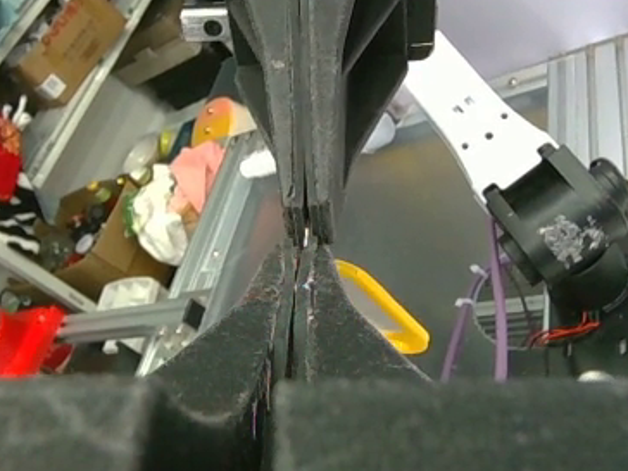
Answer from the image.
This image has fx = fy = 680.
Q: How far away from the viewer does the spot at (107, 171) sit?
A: 268.2 centimeters
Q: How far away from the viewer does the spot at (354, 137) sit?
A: 17.6 centimeters
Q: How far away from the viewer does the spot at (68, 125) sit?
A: 214.1 centimeters
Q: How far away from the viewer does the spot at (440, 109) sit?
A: 47.8 centimeters
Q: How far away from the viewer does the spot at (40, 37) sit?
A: 214.5 centimeters
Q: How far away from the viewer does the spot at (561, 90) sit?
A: 68.7 centimeters
